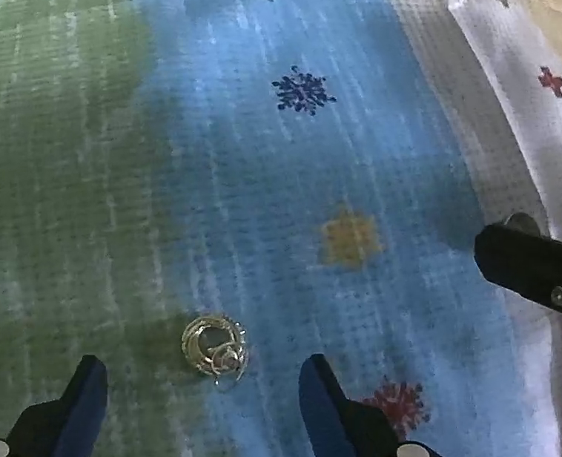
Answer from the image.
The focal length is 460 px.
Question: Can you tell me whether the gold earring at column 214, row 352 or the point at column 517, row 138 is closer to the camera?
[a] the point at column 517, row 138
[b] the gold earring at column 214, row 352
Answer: [b]

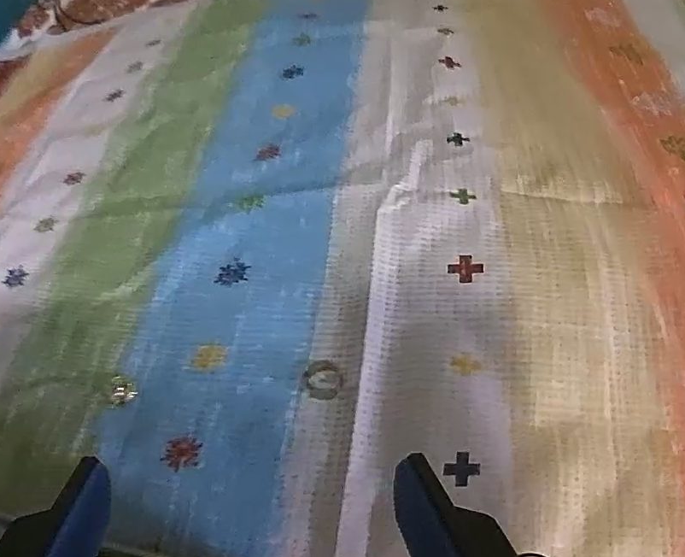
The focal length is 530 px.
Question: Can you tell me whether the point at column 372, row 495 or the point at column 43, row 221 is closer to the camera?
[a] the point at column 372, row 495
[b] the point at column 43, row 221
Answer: [a]

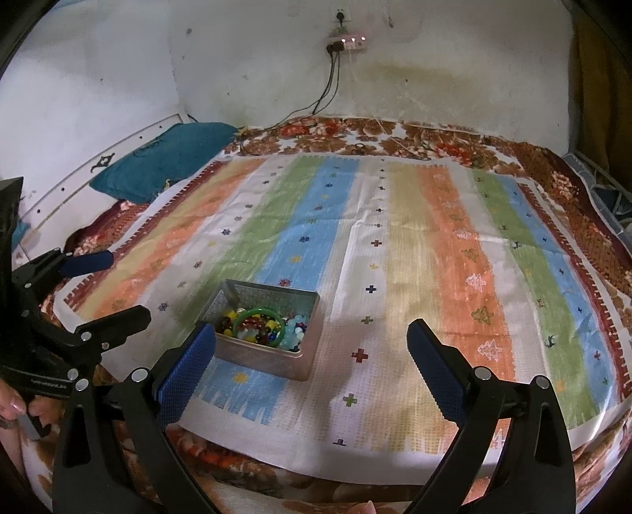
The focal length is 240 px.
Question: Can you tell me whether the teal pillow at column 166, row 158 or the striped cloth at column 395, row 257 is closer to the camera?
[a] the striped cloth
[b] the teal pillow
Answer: [a]

